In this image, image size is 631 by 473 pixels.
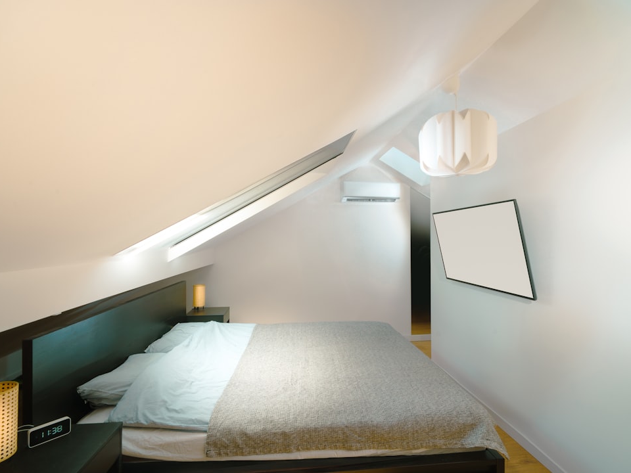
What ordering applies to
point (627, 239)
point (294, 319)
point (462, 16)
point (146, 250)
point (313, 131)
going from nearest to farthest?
point (462, 16) < point (313, 131) < point (627, 239) < point (146, 250) < point (294, 319)

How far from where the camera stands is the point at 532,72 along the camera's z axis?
2016mm

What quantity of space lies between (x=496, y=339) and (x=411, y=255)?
2321 mm

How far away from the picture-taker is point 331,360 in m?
2.51

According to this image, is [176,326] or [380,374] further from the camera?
[176,326]

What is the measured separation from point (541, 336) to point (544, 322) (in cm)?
11

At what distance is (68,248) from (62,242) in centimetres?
14

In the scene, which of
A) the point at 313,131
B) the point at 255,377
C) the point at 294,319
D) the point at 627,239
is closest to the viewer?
the point at 313,131

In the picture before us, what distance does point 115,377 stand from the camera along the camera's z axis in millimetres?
1904

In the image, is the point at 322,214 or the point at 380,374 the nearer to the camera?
the point at 380,374

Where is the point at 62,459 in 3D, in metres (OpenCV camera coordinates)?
(-0.93, 0.83, 1.25)

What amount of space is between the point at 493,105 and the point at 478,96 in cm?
14

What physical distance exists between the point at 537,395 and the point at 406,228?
2.94m

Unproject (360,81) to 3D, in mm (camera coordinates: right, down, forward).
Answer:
(157, -535, 1130)

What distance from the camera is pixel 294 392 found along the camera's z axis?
1960mm

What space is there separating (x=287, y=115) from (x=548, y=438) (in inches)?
106

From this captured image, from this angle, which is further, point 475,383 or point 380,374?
point 475,383

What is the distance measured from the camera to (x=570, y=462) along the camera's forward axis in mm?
2006

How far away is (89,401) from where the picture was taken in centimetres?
183

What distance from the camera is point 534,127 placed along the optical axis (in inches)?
91.3

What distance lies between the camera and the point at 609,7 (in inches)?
58.3

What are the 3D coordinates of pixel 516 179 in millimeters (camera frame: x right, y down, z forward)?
(1570, -444, 2512)

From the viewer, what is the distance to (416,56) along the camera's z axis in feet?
4.10
